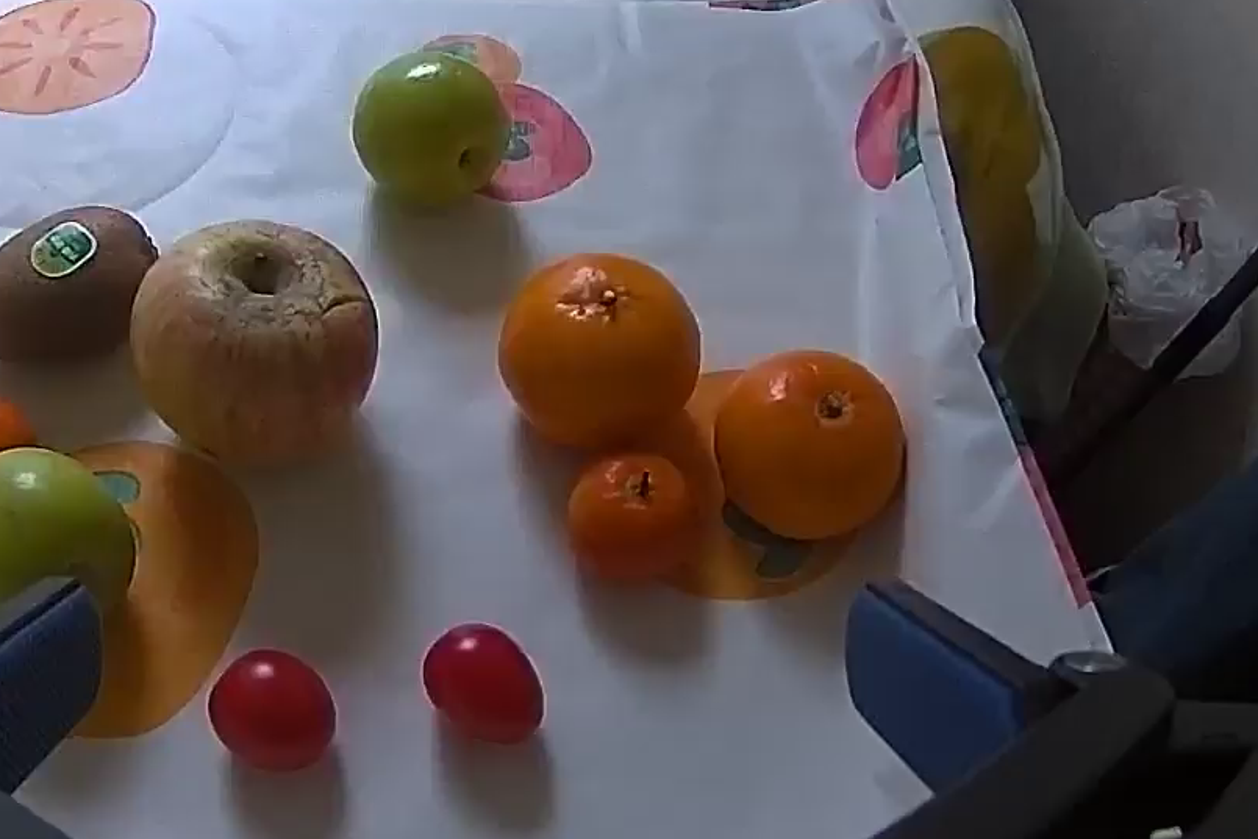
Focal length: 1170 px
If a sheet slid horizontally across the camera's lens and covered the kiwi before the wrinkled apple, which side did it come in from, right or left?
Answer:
left
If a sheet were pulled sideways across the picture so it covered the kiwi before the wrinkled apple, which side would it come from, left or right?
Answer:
left
